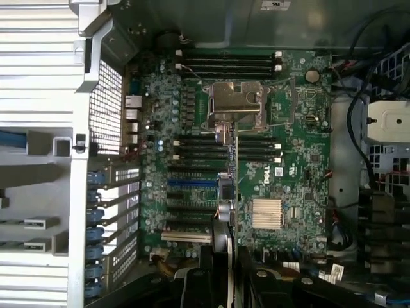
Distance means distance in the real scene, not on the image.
Next, the distance between the spot at pixel (x=284, y=103) and the spot at pixel (x=347, y=22).
0.126 meters

For the log: distance between the spot at pixel (x=33, y=83) and the green motherboard at (x=295, y=160)?
0.453 meters

Find the depth of the spot at pixel (x=284, y=103).
0.381 meters

